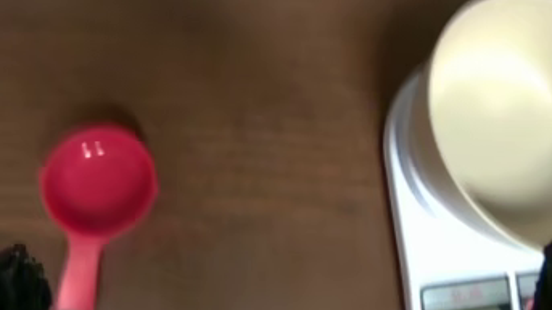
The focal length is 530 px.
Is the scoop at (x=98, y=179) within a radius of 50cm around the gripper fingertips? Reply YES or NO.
YES
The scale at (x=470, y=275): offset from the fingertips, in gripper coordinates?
right by 12.0cm / down by 19.1cm / forward by 19.2cm
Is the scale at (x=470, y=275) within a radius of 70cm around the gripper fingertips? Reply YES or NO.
YES
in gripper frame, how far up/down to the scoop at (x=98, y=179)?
down by 12.1cm
